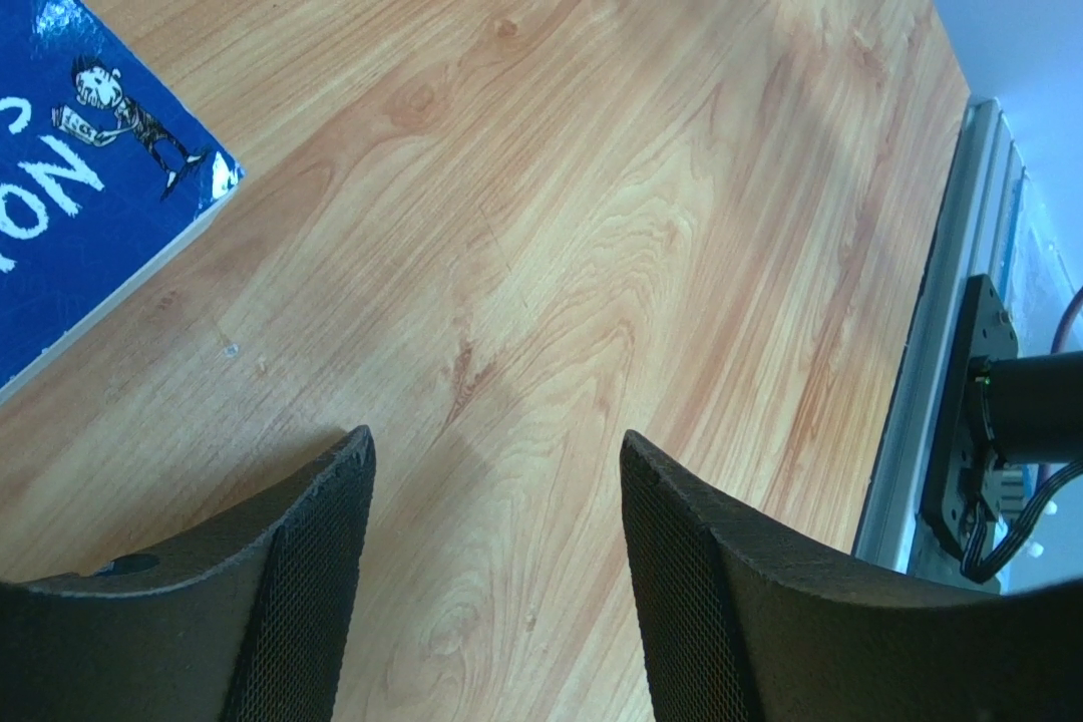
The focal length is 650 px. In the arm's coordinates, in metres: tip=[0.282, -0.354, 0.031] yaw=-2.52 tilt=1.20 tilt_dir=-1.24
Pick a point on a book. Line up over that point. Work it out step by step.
Book: at (41, 176)
Spot straight below the gripper: (444, 456)
Gap right in the picture ≈ -0.092 m
Gap up in the picture ≈ 0.034 m
Picture right, in the arm's axes = (cos(yaw), sin(yaw)) = (cos(-2.52), sin(-2.52)) = (-0.813, -0.582)
Picture up, in the arm's axes = (-sin(yaw), cos(yaw)) = (0.582, -0.813)
Move = gap right * picture right + gap up * picture up = -0.092 * (-0.813, -0.582) + 0.034 * (0.582, -0.813) = (0.095, 0.026) m
New position = tip + move = (0.282, -0.354) + (0.095, 0.026) = (0.377, -0.328) m
Length of the move = sqrt(0.095^2 + 0.026^2) = 0.098 m
Lined up before moving (within 0.02 m)? 0.098 >= 0.02, so no
